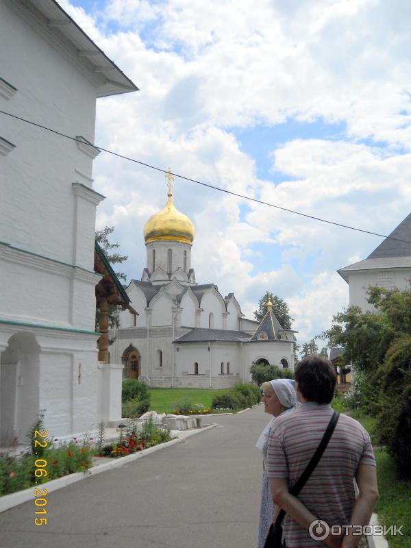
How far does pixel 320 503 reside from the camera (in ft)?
9.61

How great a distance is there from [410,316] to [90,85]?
953 centimetres

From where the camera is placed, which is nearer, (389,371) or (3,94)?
(389,371)

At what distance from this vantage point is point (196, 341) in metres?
46.5

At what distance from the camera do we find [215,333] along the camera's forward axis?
160 ft

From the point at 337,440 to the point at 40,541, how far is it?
175 inches

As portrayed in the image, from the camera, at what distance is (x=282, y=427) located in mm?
3002

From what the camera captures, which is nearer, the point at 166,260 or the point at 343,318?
the point at 343,318

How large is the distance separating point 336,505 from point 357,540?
193mm

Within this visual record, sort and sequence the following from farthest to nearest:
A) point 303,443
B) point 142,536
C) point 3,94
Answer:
point 3,94
point 142,536
point 303,443

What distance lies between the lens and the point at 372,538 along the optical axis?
5.85 m

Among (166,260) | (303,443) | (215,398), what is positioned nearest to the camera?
(303,443)

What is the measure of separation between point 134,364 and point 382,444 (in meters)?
43.4

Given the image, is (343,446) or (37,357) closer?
(343,446)

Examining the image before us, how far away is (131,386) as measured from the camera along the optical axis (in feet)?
73.0

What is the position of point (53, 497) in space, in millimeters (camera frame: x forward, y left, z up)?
(7973, 2188, -3211)

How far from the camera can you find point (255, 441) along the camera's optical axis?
14883 mm

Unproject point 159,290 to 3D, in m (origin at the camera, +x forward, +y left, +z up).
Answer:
(49.62, 4.07, -1.50)

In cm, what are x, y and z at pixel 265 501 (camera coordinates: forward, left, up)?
(376, -41, -154)

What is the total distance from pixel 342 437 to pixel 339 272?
2713 centimetres

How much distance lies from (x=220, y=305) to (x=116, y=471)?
4350 cm

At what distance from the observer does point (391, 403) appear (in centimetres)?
784

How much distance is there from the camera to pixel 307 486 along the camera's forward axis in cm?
293
